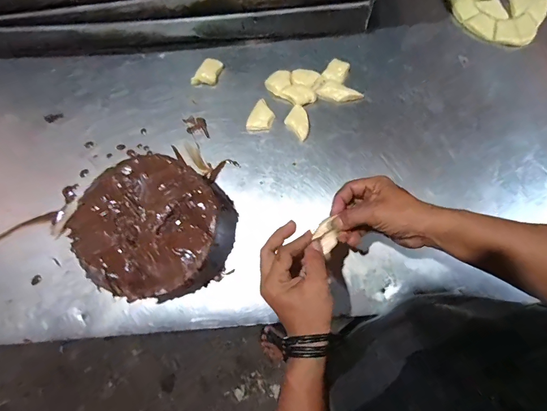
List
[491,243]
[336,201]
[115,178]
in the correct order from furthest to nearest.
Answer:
[115,178]
[336,201]
[491,243]

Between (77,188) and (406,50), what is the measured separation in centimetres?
57.4

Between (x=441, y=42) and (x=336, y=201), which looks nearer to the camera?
(x=336, y=201)

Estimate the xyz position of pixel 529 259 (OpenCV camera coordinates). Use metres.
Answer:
(0.254, 0.054, 0.308)

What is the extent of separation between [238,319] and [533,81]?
60.3cm

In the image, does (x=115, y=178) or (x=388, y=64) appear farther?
(x=388, y=64)

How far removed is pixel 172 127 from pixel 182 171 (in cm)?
13.5

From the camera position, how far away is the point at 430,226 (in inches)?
13.53

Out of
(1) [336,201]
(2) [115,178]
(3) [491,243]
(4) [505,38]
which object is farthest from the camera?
(4) [505,38]

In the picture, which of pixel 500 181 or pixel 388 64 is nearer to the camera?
pixel 500 181

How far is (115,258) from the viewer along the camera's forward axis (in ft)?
1.484

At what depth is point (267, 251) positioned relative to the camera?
39.0cm

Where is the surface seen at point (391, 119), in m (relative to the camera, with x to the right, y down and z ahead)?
(0.193, -0.140, 0.525)

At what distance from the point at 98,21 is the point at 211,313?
0.474 m

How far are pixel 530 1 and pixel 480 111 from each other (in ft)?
0.847

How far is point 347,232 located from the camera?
1.285 feet

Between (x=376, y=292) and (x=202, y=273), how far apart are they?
0.818 ft

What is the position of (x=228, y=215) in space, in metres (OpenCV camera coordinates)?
(-0.065, 0.015, 0.506)

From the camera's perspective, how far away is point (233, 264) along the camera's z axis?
1.638 ft

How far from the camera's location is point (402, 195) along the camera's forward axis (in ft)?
1.208

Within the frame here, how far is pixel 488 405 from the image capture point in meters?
0.293

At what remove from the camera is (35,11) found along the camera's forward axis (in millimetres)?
514

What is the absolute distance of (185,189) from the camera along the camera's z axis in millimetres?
451
